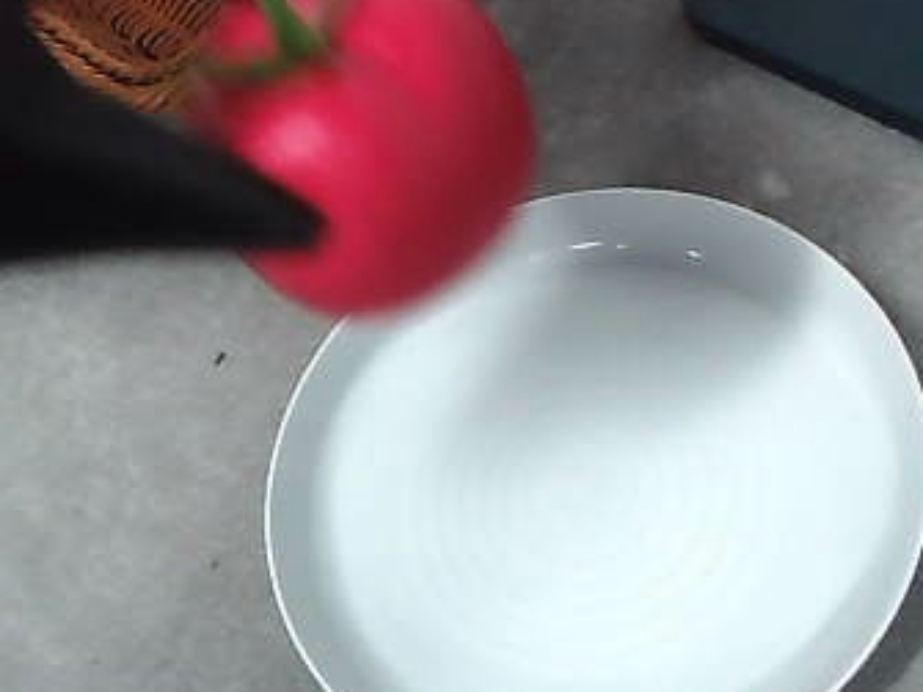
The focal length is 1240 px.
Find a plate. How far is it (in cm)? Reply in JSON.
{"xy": [596, 505], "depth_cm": 35.7}
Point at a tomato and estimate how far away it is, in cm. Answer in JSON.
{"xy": [389, 114], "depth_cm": 22.3}
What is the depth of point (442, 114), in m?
0.226
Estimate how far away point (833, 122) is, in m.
0.383
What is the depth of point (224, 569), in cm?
39.6
